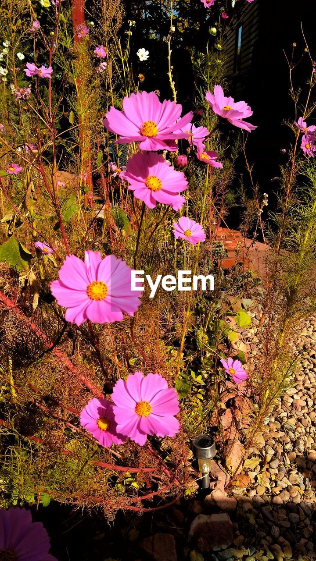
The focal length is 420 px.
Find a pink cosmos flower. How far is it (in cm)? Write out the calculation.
Position in the image: (95, 289)
Edge pixels: (53, 281), (139, 296)
Size in pixels = √((139 - 53)² + (296 - 281)²) = 87 px
Actual size ≈ 8.6 cm
Distance = focal length × actual size / size in pixels = 420 × 8.6 / 87 = 41.5 cm
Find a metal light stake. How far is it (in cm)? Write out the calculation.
Position in the image: (204, 456)
Edge pixels: (203, 434), (206, 488)
Size in pixels = √((206 - 203)² + (488 - 434)²) = 54 px
Actual size ≈ 11.3 cm
Distance = focal length × actual size / size in pixels = 420 × 11.3 / 54 = 87.9 cm
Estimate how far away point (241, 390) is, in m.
1.148
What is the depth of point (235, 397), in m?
1.126
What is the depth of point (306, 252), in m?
0.932
